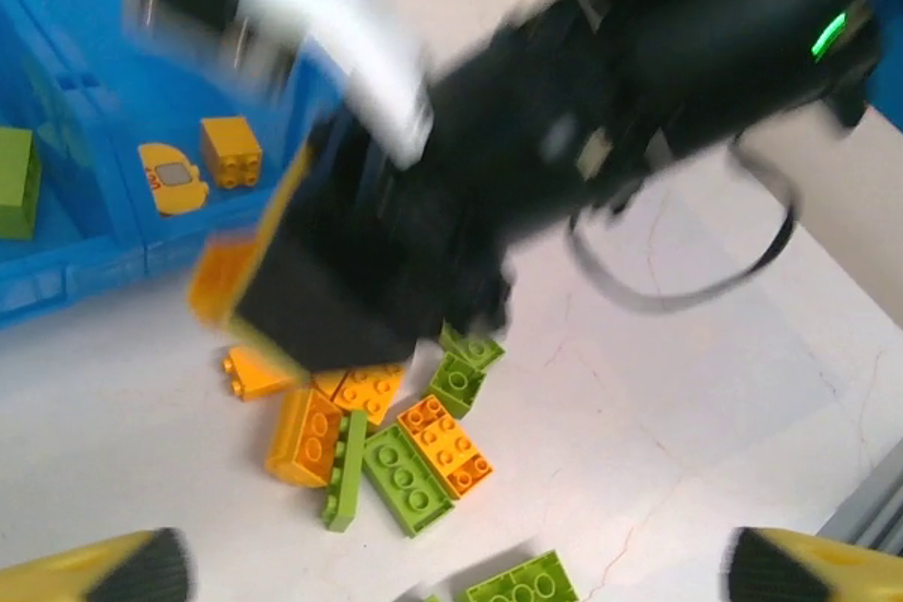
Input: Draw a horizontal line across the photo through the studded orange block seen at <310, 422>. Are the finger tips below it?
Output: Yes.
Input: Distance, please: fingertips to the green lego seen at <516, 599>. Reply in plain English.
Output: Close to 27.1 centimeters.
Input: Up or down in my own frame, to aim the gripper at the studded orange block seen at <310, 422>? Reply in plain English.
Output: For pointing at the studded orange block seen at <310, 422>, the required vertical shift in the gripper's own frame is down.
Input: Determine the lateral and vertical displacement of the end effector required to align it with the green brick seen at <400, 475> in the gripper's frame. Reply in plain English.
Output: In the gripper frame, pointing the fingers straight at the green brick seen at <400, 475> calls for a shift of 3.0 centimeters left and 15.6 centimeters down.
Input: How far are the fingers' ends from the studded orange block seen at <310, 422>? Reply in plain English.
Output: Around 25.3 centimeters to the studded orange block seen at <310, 422>.
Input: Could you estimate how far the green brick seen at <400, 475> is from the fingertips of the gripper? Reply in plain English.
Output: About 26.9 centimeters from the green brick seen at <400, 475>.
